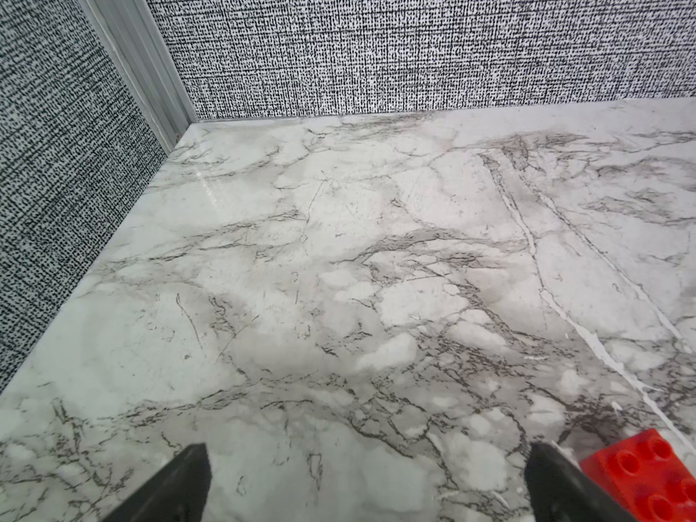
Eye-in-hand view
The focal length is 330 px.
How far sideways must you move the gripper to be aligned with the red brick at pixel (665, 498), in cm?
Should be 12.2 cm right.
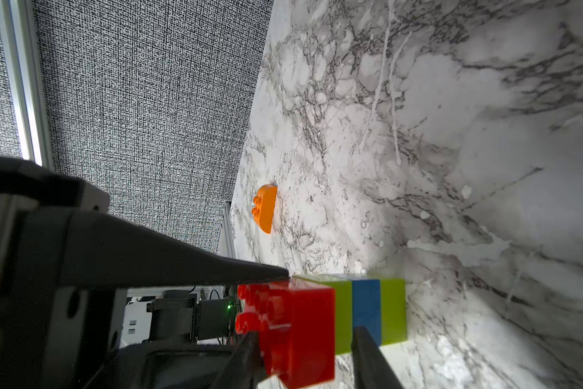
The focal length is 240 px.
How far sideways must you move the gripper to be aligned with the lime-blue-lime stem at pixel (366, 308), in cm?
Should be 3.1 cm right.
